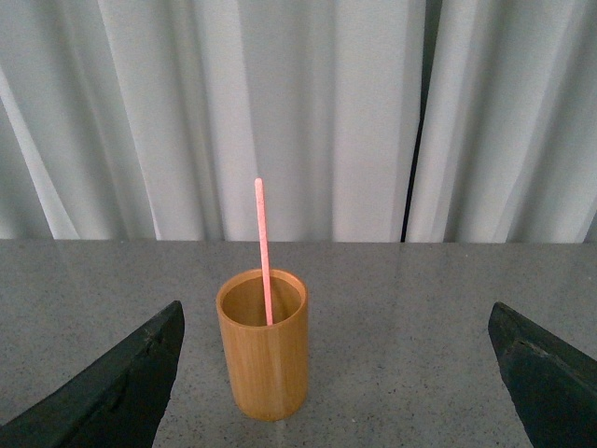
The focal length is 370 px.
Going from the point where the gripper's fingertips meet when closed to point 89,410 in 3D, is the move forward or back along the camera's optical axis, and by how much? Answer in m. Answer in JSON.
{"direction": "back", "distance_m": 0.038}

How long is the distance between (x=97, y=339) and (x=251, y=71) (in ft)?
1.311

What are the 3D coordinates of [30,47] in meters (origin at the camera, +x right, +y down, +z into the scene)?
(-0.368, -0.249, 0.504)

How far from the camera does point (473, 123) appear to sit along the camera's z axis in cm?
57.1

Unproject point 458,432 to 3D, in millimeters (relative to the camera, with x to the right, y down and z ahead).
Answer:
(151, 193, 349)

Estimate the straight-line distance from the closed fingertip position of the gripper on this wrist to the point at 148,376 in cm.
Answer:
4.6

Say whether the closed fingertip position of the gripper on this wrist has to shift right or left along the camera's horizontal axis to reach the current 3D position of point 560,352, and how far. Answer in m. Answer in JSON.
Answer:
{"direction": "right", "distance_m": 0.047}

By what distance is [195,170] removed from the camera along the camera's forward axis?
623mm

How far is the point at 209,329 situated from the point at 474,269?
1.335 ft

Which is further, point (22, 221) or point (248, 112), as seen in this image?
point (22, 221)

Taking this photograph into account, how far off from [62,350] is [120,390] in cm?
46.7

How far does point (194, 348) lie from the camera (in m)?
0.445

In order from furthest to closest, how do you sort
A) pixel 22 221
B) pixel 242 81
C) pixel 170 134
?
pixel 22 221
pixel 170 134
pixel 242 81

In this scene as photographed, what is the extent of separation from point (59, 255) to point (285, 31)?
0.516 m

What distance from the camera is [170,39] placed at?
510 millimetres

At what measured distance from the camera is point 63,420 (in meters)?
0.061

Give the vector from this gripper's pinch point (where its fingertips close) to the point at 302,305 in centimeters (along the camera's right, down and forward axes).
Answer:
(-0.5, 4.3, 21.8)

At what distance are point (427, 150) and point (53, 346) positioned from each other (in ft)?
1.887

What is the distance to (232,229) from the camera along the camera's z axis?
2.163 feet

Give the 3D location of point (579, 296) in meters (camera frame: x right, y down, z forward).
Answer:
(0.396, 0.095, 0.518)

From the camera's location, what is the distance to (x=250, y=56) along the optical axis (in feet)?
1.605

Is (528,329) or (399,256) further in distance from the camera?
(399,256)

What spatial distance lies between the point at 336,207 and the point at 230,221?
0.608 feet

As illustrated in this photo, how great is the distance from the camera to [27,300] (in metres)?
0.530

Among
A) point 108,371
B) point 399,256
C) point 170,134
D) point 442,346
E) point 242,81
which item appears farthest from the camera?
point 399,256

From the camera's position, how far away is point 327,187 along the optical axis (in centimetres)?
63.5

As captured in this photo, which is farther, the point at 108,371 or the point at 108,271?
the point at 108,271
